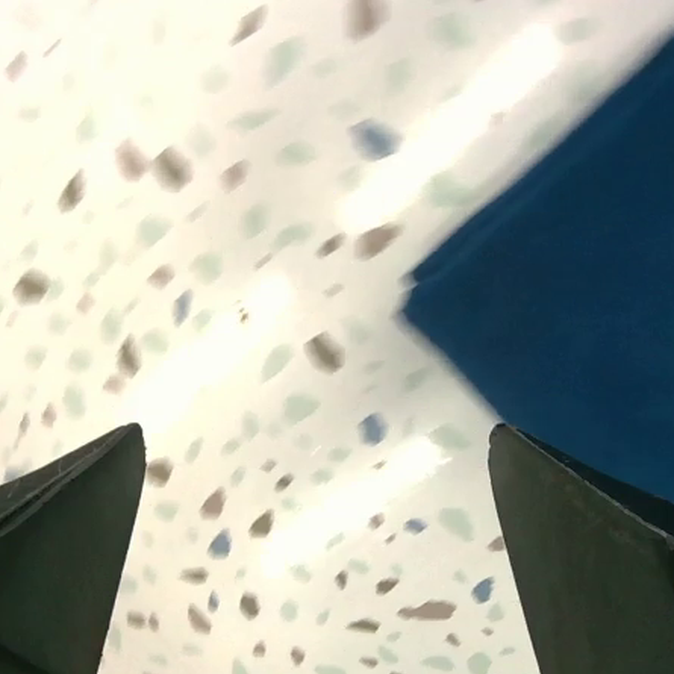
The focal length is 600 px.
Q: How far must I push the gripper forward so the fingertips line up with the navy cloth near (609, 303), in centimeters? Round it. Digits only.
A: 10
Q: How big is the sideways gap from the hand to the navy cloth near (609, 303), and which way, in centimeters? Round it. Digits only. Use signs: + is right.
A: 13
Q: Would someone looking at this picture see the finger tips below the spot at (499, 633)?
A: no
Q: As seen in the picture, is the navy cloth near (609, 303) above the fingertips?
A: yes
